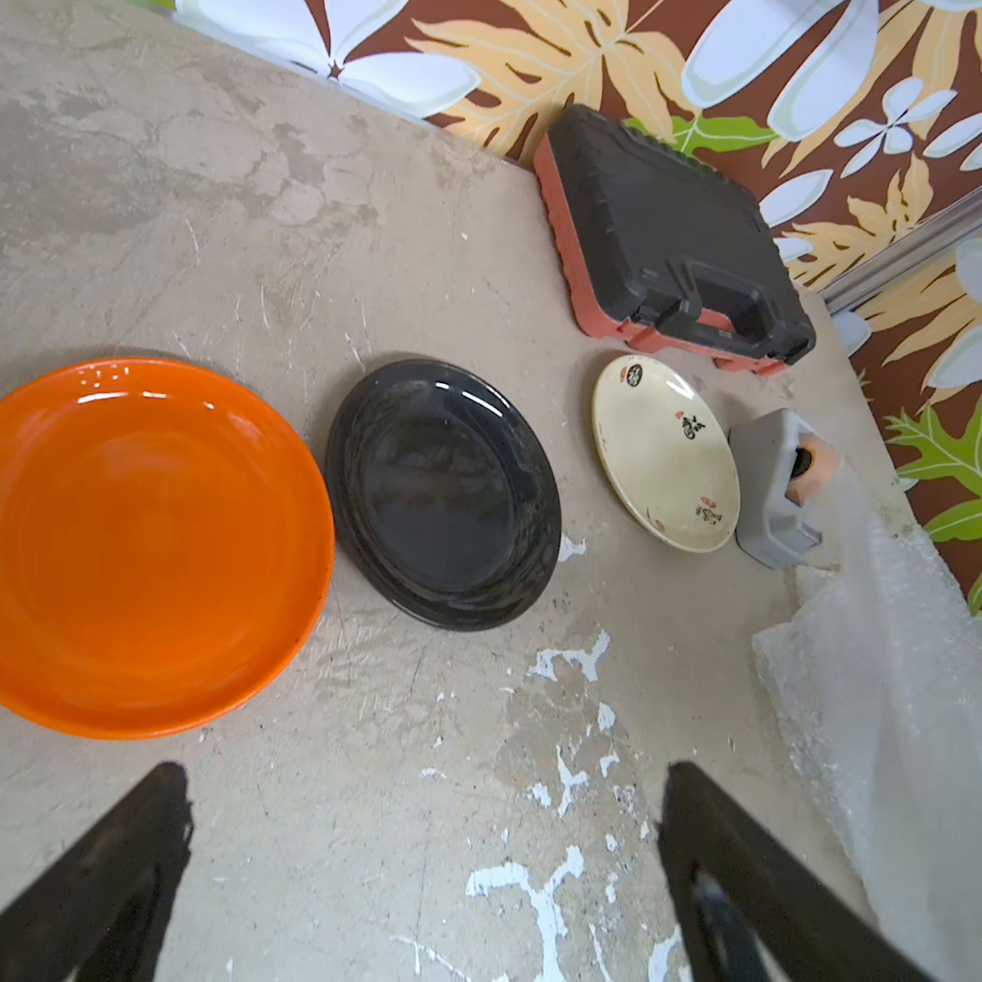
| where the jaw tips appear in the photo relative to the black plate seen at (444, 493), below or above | below |
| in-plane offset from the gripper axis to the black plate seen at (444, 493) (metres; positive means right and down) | [0.010, 0.058] |
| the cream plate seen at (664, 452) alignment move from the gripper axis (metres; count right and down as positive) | [0.191, 0.089] |
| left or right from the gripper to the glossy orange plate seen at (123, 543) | left |
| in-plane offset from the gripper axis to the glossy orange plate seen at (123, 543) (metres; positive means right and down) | [-0.127, 0.036] |
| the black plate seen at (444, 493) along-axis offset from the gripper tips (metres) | 0.217 |
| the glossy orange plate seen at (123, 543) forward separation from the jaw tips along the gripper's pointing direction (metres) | 0.133 |
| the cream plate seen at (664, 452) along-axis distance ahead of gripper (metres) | 0.342 |
